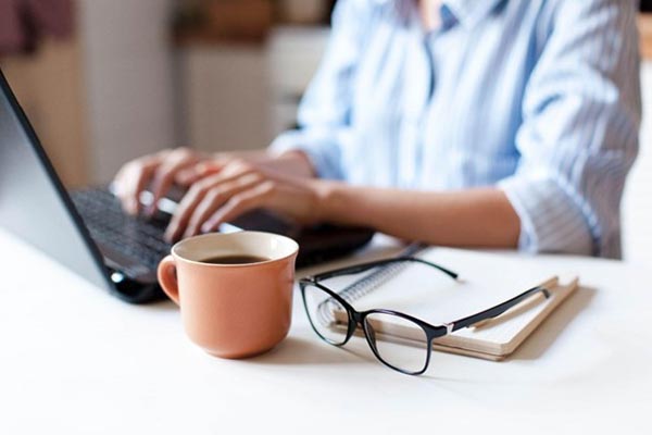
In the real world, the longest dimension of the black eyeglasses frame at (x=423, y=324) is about 17.8 cm.
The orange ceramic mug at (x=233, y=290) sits 95.5 cm from the camera.
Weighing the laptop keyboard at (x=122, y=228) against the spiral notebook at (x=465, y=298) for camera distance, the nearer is the spiral notebook.
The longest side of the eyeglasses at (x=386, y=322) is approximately 18.1 cm.
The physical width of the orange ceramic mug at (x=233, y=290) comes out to 10.1 cm.
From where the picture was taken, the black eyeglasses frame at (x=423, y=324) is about 95.8 cm away.
